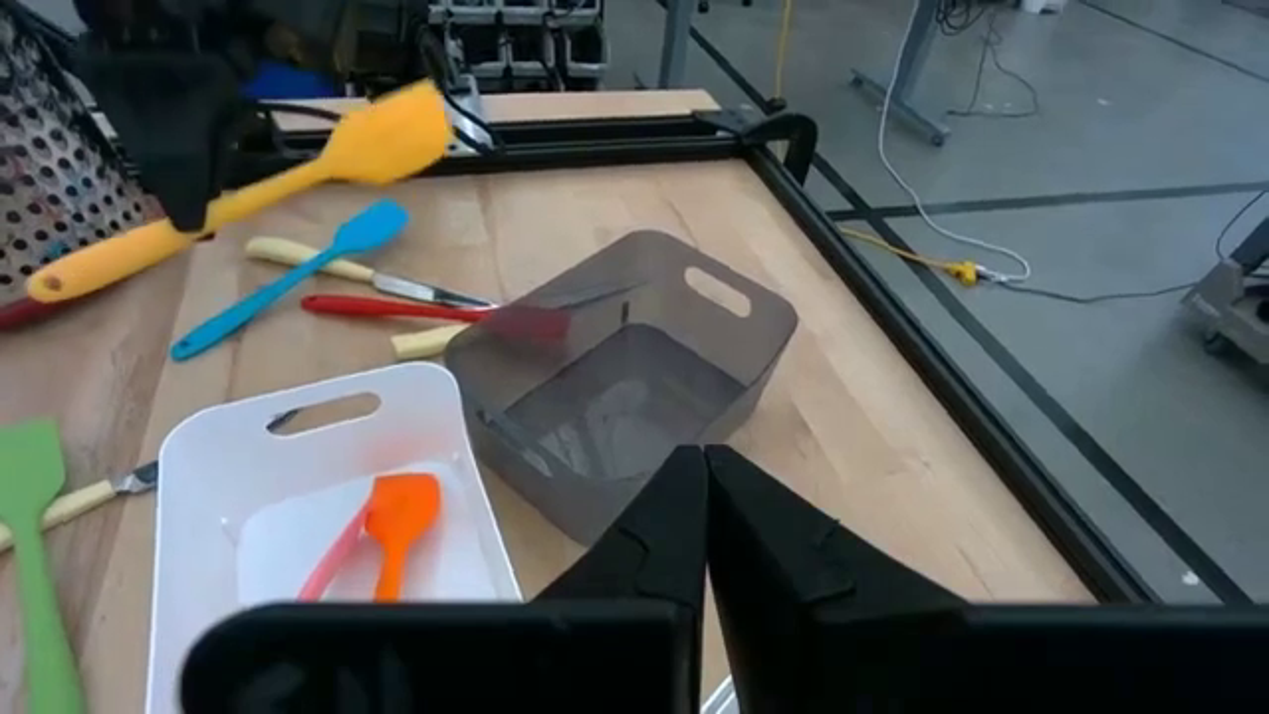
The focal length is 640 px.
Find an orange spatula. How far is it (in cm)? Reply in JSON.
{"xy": [403, 508], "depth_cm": 34.5}
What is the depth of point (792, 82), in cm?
330.2
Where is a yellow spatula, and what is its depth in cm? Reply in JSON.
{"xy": [389, 137], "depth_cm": 30.1}
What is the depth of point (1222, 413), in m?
1.754
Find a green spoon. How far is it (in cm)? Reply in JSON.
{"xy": [32, 473], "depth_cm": 35.0}
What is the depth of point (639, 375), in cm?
47.1
